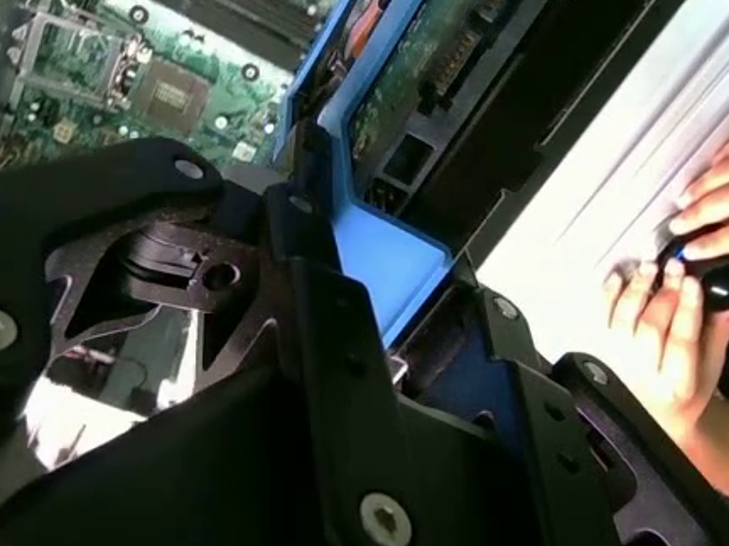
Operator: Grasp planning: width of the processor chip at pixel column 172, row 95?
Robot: about 1.6 inches
